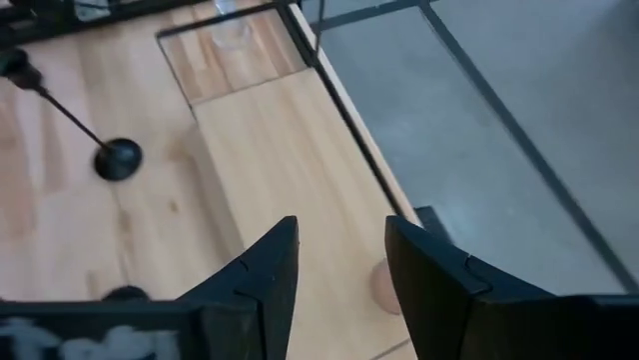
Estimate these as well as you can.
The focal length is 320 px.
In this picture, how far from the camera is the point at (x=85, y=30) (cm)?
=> Around 56.1 centimeters.
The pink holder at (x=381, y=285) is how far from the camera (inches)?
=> 15.3 inches from the camera.
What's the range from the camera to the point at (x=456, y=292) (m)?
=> Its depth is about 0.065 meters.
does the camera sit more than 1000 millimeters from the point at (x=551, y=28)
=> Yes.
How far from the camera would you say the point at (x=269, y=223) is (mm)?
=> 418 millimeters or so.
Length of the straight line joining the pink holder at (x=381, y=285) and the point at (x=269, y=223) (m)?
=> It's about 0.159 meters.
